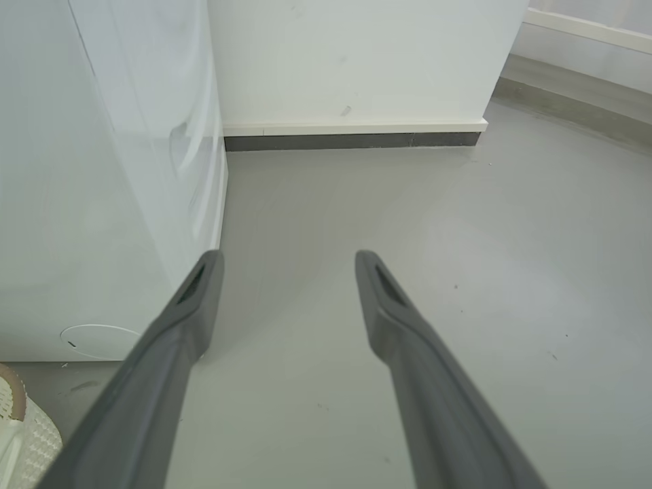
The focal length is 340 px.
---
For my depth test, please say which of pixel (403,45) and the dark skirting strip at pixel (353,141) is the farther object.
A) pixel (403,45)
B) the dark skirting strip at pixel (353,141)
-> B
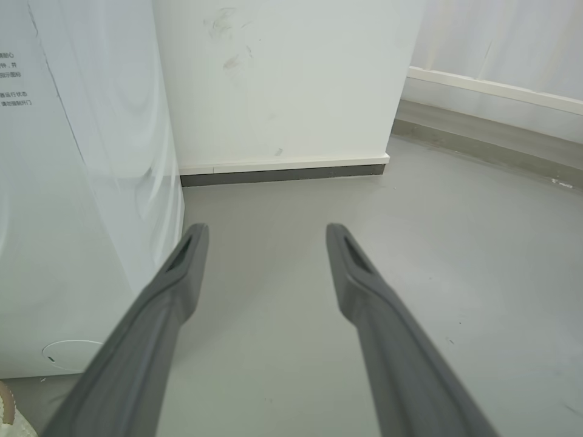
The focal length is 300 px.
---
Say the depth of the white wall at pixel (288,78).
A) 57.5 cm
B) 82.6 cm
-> B
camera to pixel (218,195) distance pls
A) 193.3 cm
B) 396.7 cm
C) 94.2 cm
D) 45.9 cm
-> C
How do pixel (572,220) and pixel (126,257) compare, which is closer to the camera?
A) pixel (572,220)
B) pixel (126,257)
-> B
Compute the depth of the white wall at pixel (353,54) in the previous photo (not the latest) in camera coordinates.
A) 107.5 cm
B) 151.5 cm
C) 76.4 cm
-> C
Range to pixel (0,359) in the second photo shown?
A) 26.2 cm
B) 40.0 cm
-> B
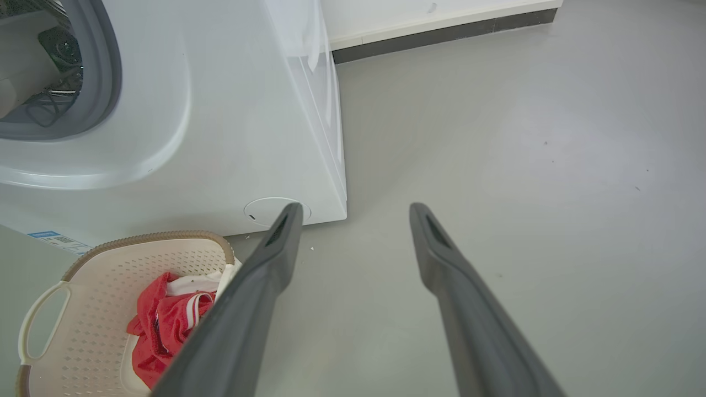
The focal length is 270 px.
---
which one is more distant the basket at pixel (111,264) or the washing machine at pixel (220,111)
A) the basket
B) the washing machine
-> A
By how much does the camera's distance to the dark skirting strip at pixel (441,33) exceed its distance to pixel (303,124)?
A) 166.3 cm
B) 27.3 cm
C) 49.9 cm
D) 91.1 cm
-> C
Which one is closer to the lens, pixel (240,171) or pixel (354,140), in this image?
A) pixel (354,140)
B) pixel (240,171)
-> B
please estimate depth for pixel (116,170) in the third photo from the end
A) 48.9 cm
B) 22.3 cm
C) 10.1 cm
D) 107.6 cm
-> B
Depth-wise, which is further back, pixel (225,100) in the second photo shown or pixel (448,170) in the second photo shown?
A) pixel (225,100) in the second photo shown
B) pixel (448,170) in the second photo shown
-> B
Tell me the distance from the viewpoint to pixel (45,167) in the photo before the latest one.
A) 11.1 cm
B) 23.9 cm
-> B
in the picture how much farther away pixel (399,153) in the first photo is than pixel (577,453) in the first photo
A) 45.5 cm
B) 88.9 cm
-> A
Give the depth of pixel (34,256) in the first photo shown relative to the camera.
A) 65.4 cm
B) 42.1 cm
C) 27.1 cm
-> C
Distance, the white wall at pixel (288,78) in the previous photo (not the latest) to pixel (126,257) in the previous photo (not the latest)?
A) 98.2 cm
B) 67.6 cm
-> B
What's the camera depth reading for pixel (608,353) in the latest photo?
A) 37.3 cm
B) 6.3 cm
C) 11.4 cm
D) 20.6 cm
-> A
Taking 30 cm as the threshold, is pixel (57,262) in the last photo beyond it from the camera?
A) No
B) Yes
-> B
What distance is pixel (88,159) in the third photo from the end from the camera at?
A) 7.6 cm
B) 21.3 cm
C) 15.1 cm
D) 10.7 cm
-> B
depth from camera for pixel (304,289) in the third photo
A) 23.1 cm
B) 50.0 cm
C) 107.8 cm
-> B
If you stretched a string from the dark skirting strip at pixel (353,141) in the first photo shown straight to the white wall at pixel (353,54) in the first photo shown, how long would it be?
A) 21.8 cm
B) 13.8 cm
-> A
